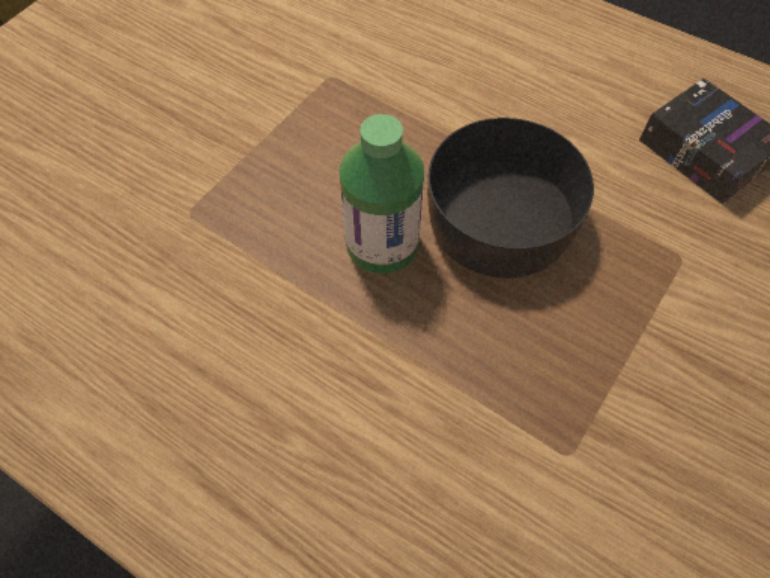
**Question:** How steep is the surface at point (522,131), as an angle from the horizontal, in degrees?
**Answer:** 88

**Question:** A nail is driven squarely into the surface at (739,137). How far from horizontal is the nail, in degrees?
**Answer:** 90

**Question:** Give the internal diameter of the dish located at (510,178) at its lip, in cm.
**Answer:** 14

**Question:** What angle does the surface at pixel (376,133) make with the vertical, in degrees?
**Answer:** 90

